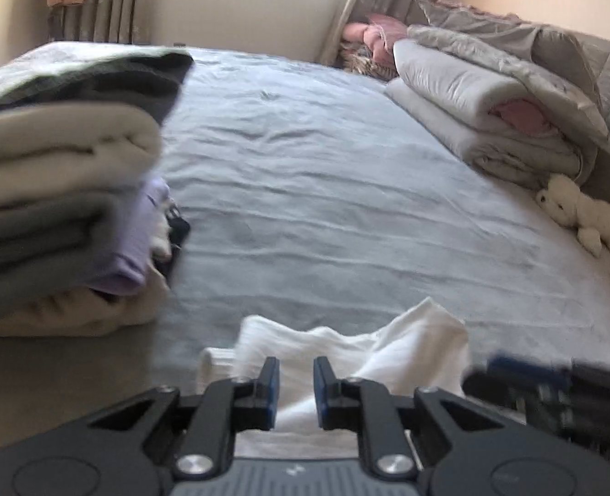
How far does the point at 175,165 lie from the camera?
15.29 inches

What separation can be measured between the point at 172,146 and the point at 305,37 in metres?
2.114

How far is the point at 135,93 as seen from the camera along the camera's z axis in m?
0.151

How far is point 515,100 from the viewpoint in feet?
2.107

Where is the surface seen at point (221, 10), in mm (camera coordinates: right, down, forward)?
(-542, -1633, 1866)

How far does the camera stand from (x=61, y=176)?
13.5cm

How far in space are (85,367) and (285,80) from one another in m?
0.934

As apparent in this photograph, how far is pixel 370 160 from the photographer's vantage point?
0.551 metres

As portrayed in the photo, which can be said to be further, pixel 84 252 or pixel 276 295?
pixel 276 295

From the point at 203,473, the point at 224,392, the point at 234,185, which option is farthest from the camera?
the point at 234,185

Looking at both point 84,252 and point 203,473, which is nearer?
point 203,473

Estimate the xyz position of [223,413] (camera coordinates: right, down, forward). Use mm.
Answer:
(-20, 40, 75)

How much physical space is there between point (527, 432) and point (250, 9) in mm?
2518

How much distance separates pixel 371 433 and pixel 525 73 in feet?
2.868

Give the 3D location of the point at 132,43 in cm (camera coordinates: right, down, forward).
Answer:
(-114.0, -142.7, 180.5)

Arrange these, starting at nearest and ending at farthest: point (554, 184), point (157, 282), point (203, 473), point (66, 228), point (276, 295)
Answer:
1. point (203, 473)
2. point (66, 228)
3. point (157, 282)
4. point (276, 295)
5. point (554, 184)

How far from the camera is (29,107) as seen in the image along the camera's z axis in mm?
122

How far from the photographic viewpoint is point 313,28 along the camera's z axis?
6.638 feet

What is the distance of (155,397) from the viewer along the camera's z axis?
8.1 centimetres

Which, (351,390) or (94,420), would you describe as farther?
(351,390)

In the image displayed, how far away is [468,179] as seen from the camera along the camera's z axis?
0.628 meters

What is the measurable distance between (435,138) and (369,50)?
1.220 metres

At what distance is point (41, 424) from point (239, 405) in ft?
0.501
